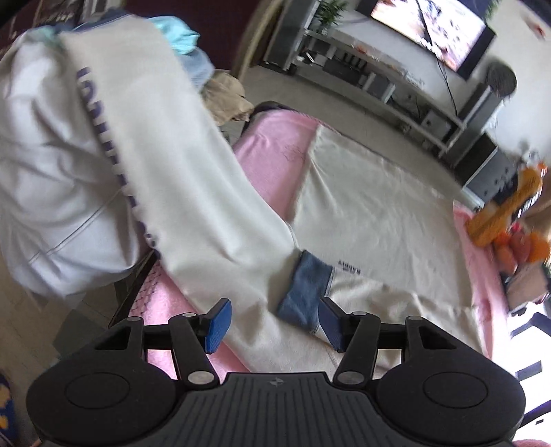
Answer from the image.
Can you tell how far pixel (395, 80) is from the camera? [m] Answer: 1.673 meters
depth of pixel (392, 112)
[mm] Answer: 1816 millimeters
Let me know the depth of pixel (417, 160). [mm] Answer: 1734 millimeters
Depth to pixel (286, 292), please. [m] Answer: 0.255 meters
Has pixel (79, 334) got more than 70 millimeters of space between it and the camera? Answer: yes
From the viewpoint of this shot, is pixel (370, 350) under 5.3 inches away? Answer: yes
